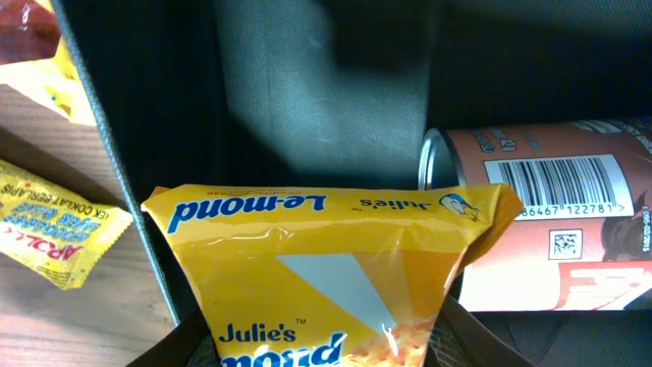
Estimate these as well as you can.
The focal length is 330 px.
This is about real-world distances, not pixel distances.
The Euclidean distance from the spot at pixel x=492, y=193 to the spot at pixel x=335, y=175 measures 0.09 metres.
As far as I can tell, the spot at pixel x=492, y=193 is 0.07 metres from the camera.
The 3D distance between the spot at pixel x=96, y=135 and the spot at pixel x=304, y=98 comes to 0.10 metres.
